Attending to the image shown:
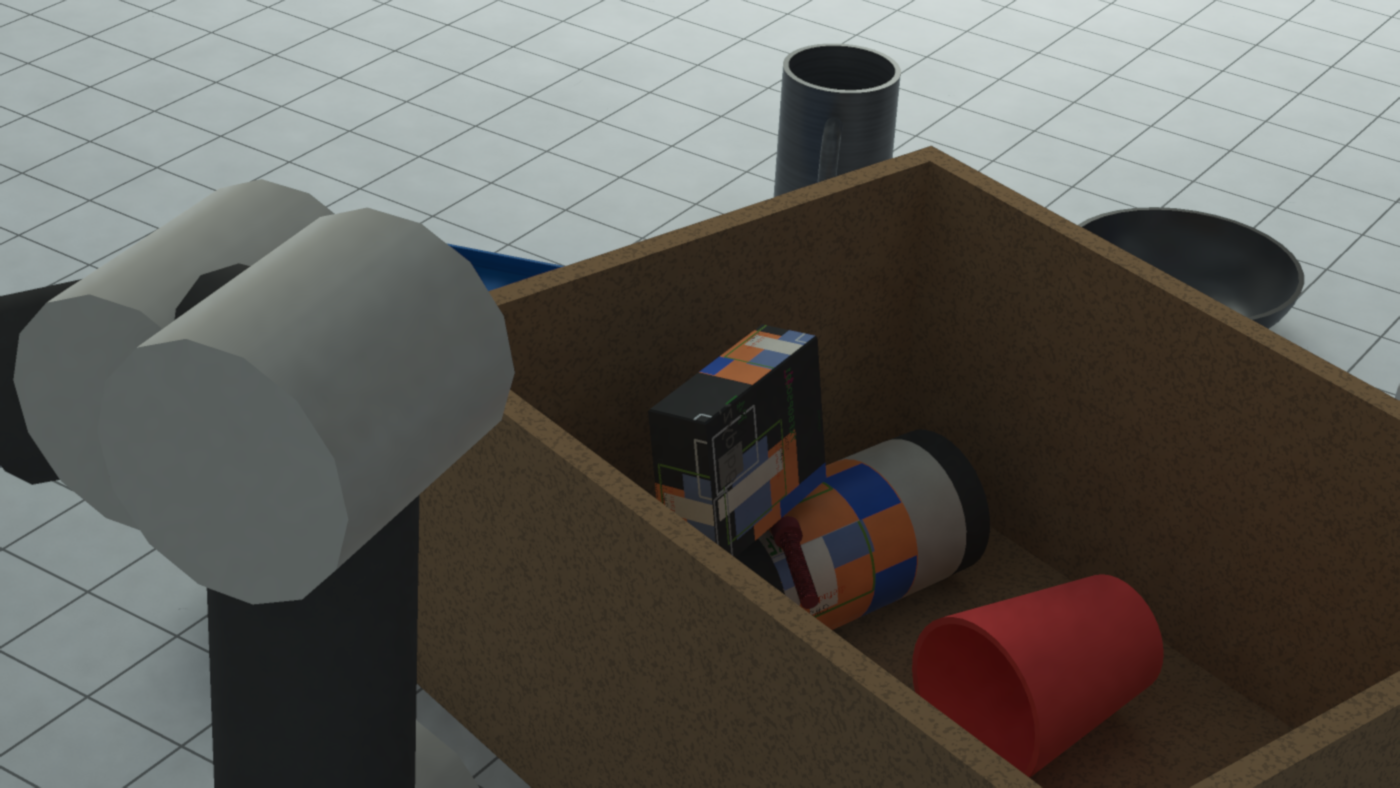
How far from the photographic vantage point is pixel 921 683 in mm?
1109

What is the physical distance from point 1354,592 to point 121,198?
0.76 meters

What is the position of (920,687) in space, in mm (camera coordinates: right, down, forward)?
(93, 123, 1109)

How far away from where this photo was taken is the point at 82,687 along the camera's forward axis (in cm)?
112.6

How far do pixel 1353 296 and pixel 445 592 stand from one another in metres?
0.63

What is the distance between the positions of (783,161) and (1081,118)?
0.28 m

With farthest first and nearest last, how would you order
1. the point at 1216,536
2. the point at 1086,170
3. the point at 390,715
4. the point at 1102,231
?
1. the point at 1086,170
2. the point at 1102,231
3. the point at 1216,536
4. the point at 390,715

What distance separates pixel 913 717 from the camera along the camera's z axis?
862 millimetres

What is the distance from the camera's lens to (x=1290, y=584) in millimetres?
1113

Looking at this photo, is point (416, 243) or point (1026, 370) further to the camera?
point (1026, 370)

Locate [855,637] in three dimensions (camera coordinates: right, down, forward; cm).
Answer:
(6.9, 10.9, 117.8)

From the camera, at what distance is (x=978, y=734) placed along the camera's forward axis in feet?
3.65

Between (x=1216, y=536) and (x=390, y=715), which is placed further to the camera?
(x=1216, y=536)

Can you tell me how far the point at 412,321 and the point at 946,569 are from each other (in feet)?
1.64

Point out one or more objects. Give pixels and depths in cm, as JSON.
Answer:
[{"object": "bolt", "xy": [795, 559], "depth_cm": 110.3}]

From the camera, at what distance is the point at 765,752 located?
93.5cm

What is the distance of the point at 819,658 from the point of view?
891mm

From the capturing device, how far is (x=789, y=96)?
144.8 cm
